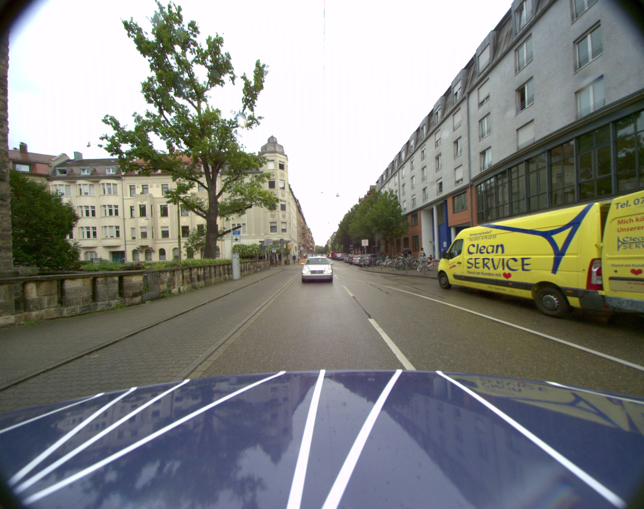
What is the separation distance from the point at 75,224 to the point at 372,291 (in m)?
15.1

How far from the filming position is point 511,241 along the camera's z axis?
6200 millimetres

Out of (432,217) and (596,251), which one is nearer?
(596,251)

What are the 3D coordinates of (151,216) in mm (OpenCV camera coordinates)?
(-28363, -6617, 37384)

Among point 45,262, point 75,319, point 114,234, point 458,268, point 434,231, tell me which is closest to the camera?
point 75,319

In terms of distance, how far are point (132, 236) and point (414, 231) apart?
46024 millimetres

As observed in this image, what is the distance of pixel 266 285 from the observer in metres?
12.6

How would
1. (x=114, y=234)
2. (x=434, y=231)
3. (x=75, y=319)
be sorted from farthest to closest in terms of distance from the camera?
1. (x=114, y=234)
2. (x=434, y=231)
3. (x=75, y=319)

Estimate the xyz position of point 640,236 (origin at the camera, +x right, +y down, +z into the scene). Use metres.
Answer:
(5.14, -0.32, 3.66)

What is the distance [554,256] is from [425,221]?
1114 inches

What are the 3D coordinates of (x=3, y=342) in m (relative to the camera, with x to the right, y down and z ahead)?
(-6.41, 1.70, 4.53)

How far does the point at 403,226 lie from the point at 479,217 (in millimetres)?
12425

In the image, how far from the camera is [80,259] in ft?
38.4

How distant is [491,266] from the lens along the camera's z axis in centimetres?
682

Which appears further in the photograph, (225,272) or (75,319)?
(225,272)

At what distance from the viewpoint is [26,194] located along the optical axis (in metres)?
10.3

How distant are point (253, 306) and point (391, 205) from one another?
103 ft

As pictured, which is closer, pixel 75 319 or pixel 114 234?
pixel 75 319

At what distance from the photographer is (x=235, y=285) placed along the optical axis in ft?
40.9

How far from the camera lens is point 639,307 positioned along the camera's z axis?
367 cm

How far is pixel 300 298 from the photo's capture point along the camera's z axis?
8.66 meters

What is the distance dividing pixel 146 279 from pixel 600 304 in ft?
38.9

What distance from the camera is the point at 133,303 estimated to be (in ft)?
22.9
